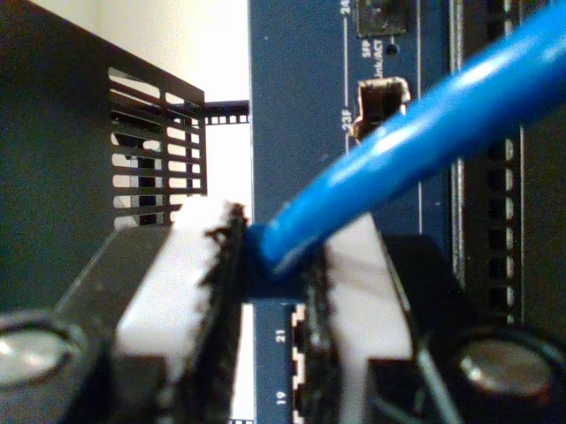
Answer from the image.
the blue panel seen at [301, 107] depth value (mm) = 119
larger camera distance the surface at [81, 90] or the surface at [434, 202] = surface at [81, 90]
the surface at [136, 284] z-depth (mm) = 75
